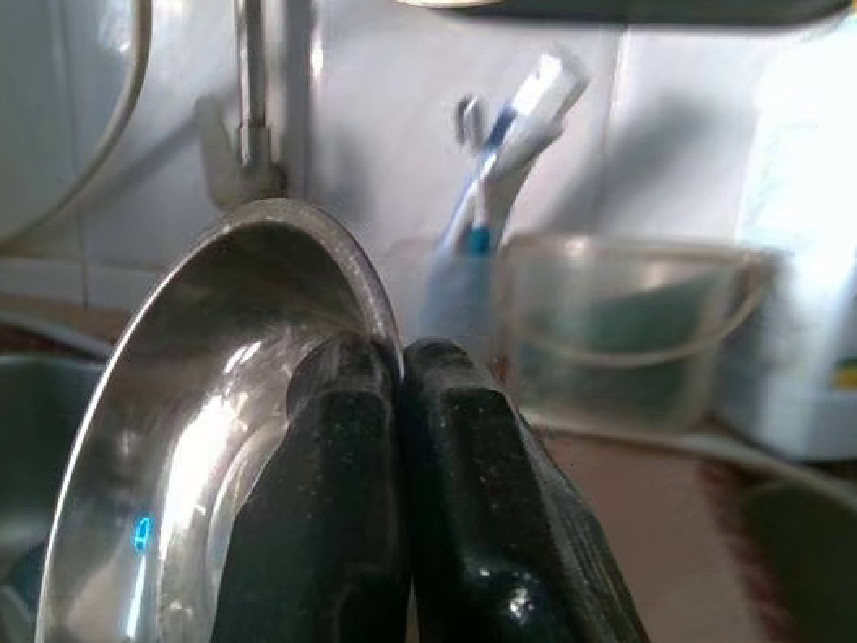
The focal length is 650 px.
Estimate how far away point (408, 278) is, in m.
0.383
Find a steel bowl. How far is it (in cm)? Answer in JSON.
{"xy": [184, 424], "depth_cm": 20.6}
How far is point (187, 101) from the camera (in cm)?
45.6
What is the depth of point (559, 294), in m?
0.312
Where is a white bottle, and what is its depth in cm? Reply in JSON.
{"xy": [786, 393], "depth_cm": 30.5}
